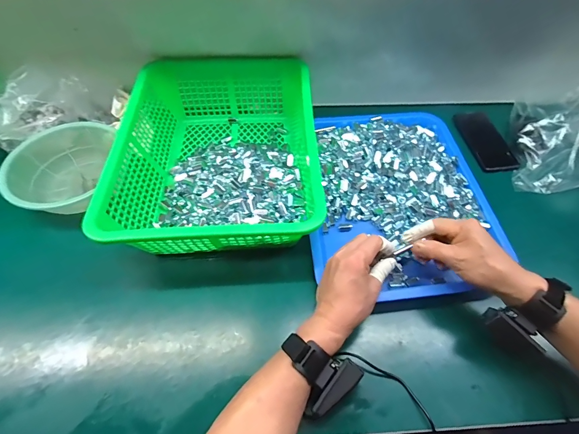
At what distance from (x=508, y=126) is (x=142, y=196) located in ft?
2.387

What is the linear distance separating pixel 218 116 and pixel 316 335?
0.508 meters

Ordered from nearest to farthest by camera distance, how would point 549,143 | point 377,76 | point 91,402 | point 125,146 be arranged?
point 91,402
point 125,146
point 549,143
point 377,76

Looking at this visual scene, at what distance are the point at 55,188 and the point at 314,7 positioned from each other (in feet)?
1.842

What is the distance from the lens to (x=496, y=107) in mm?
720

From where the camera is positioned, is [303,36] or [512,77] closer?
[303,36]

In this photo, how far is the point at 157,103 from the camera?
0.632 metres

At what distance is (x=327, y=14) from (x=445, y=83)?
11.72 inches

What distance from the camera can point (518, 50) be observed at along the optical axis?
672 millimetres

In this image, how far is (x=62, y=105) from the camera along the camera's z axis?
644 mm

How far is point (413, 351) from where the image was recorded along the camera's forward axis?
43.4cm

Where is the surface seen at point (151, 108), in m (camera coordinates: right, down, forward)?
(-0.245, -0.196, 0.613)

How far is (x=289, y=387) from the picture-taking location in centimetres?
35.6

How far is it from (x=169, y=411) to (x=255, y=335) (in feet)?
0.435

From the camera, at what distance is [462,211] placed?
20.41 inches

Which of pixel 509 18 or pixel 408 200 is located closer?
pixel 408 200

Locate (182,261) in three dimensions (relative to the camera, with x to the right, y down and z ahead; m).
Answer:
(-0.163, 0.069, 0.521)

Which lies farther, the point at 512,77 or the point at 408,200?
the point at 512,77

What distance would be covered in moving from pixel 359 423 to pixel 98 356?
0.348 m

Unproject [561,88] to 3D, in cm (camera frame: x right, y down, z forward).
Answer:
(61.1, -28.9, 69.5)

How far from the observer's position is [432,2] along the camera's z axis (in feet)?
1.880

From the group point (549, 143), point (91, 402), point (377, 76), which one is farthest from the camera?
point (377, 76)

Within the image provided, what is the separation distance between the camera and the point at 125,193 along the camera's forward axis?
0.503 metres
